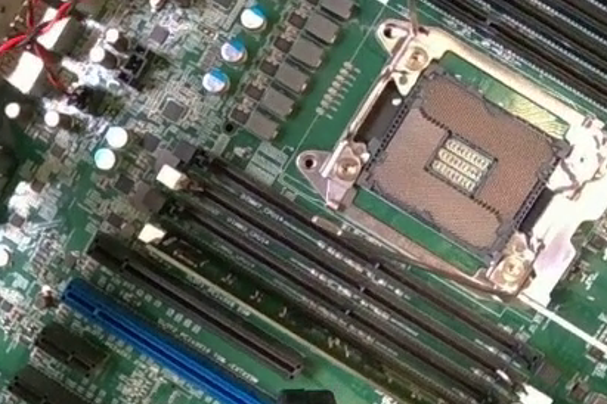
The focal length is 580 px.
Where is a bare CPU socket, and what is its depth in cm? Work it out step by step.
Location: (464, 158)
Edge pixels: (393, 122), (530, 206)
Apparent size = √((530 - 393)² + (206 - 122)²) = 161 px
Physical size ≈ 5.8 cm
Depth = focal length · physical size / apparent size = 580 · 5.8 / 161 = 20.9 cm
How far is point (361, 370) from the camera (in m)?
0.190
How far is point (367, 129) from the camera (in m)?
0.215
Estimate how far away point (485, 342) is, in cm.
21.3
